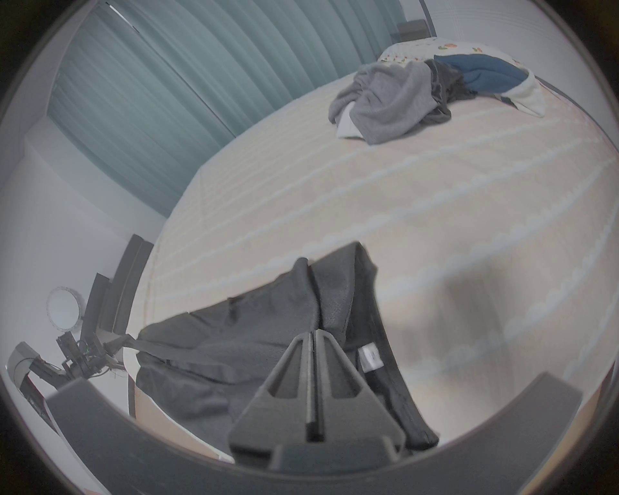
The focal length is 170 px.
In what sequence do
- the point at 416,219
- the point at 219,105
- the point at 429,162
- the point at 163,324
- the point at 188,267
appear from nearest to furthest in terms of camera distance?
the point at 416,219 < the point at 429,162 < the point at 163,324 < the point at 188,267 < the point at 219,105

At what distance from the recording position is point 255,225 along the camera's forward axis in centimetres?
29.2

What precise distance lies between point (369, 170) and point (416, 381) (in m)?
0.256

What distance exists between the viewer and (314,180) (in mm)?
275

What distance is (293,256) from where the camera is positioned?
216 mm

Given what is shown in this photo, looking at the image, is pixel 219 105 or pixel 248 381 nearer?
pixel 248 381

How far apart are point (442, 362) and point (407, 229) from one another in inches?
5.11

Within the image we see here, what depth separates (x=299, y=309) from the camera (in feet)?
0.499

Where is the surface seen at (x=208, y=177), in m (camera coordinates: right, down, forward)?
(-0.513, -0.356, 0.739)

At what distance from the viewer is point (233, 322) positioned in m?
0.191

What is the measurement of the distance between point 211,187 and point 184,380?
644 mm

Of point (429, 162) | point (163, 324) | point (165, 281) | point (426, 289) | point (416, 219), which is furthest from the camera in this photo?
point (165, 281)

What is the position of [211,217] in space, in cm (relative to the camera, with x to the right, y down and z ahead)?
(-27.1, -8.2, 42.2)

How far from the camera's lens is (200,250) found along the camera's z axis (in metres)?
0.365

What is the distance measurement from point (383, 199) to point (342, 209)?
2.11 inches

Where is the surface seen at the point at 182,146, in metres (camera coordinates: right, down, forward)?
(-1.204, -0.956, 1.196)

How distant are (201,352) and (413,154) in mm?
417

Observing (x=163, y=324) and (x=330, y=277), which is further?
(x=163, y=324)

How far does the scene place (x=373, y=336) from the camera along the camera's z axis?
127 mm

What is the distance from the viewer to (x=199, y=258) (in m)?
0.349

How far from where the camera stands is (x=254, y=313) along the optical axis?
0.183m

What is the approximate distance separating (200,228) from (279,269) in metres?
0.363

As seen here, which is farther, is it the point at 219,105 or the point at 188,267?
the point at 219,105
